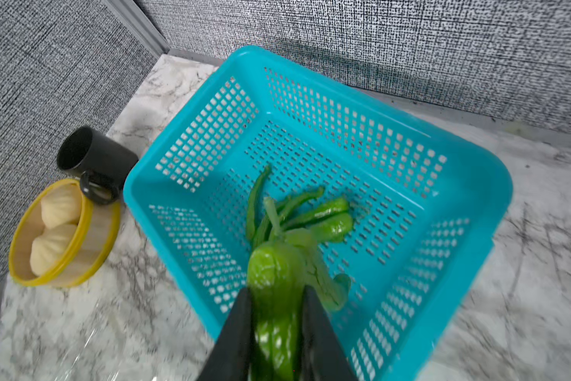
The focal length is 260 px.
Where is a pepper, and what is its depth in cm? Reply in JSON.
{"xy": [267, 170], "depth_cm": 38.0}
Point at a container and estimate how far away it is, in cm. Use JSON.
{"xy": [90, 245], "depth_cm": 41.3}
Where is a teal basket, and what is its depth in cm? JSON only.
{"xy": [426, 187], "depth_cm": 28.4}
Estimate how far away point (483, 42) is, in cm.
27.6
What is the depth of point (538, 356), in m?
0.23
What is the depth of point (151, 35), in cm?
64.0
